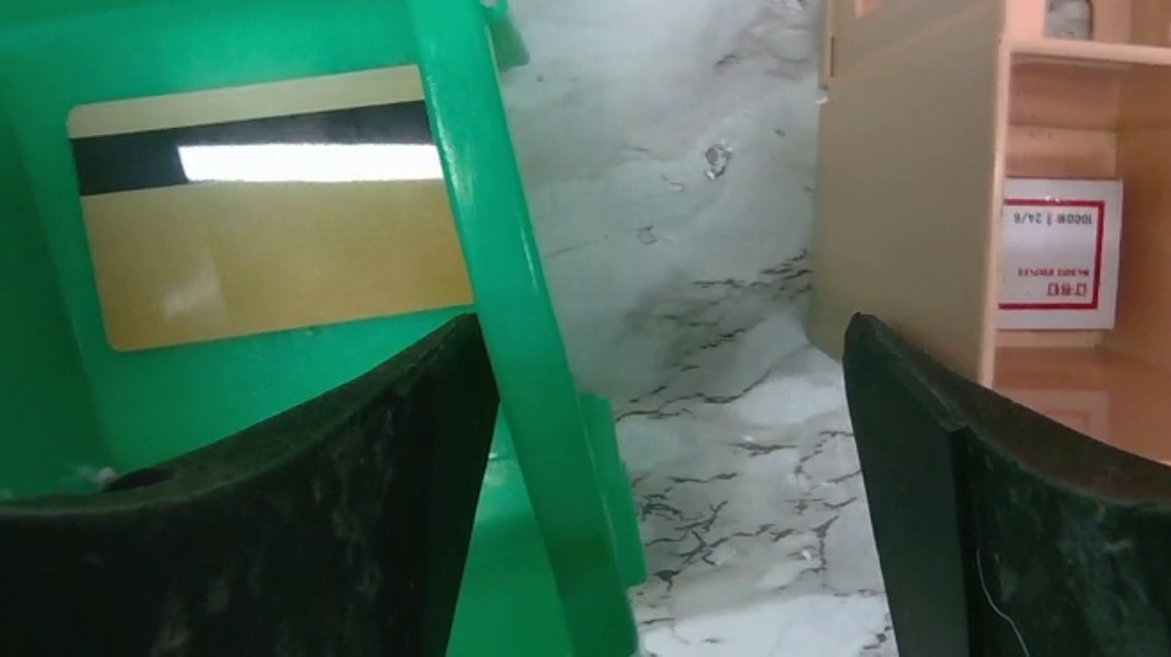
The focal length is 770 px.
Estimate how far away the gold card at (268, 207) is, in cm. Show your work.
Actual span ≈ 5.6 cm
Edge pixels: (252, 86), (285, 328)
Span in pixels = √((285 - 252)² + (328 - 86)²) = 244 px
Distance from the camera = focal length × actual span / span in pixels = 770 × 5.6 / 244 = 17.7 cm
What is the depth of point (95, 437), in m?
0.175
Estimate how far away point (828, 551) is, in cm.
20.2
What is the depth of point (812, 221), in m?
0.196
